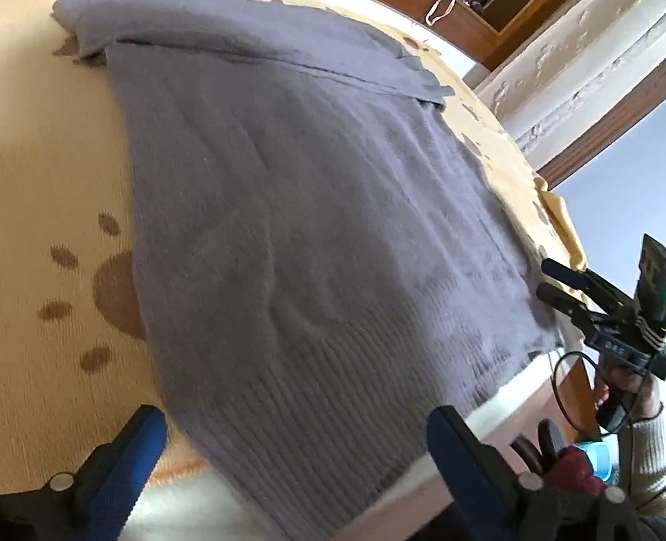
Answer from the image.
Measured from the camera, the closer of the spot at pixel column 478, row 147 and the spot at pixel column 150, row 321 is the spot at pixel column 150, row 321.
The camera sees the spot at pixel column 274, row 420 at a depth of 11.9 cm.
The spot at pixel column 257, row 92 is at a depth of 21.8 cm.
